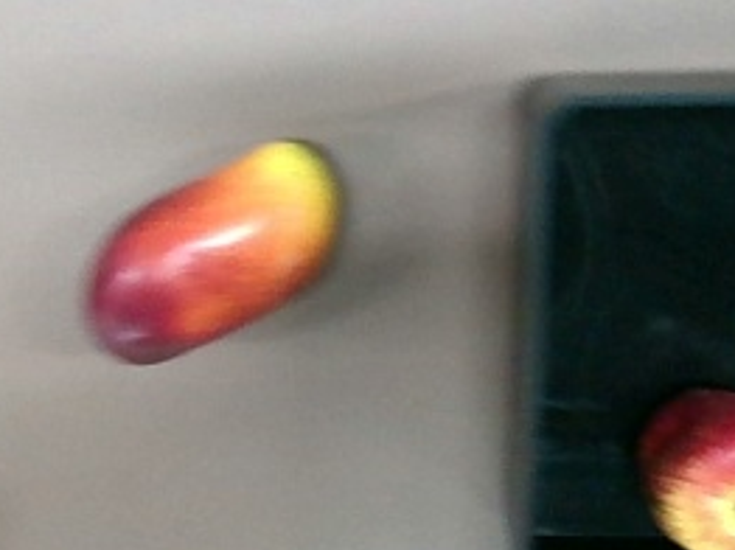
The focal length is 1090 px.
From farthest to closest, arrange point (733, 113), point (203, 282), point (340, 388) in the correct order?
point (340, 388) > point (733, 113) > point (203, 282)

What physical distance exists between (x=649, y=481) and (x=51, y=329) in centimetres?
27.6

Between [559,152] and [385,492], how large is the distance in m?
0.182

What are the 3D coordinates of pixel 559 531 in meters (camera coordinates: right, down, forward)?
(0.089, 0.121, 0.544)

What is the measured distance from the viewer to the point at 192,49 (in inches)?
18.11

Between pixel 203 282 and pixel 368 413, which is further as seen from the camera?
pixel 368 413

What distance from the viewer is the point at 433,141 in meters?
0.478

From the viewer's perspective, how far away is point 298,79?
0.466 meters

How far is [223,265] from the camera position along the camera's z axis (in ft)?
1.434

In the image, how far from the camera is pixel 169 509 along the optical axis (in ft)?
1.755

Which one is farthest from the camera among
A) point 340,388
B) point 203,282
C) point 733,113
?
point 340,388

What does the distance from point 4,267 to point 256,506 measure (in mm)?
168

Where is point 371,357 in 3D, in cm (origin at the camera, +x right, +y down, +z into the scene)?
(0.0, 3.7, 51.1)

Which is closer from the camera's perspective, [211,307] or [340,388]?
[211,307]

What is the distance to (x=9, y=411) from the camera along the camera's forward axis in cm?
51.5

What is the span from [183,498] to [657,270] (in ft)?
0.807

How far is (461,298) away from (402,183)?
61 mm

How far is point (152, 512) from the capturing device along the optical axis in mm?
535

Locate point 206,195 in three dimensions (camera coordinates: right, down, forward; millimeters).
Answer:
(-67, -33, 441)

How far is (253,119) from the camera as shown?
1.545 feet

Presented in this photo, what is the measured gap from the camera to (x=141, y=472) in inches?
20.78

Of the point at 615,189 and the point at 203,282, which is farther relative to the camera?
the point at 615,189

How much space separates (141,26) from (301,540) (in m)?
0.259
